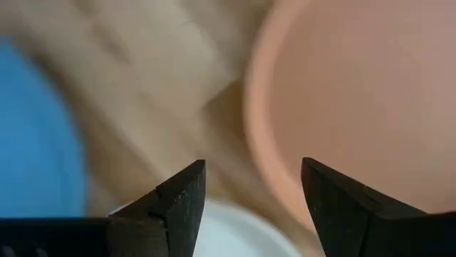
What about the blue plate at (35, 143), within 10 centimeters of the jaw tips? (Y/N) N.
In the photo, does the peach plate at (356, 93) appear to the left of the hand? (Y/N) N.
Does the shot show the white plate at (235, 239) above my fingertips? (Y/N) N.
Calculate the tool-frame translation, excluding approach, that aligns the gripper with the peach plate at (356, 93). Right: 6.4 centimeters, then up: 2.7 centimeters.
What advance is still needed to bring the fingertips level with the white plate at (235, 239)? 3.0 centimeters.
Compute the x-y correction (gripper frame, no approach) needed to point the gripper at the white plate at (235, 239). Left: 0.8 centimeters, then down: 7.5 centimeters.
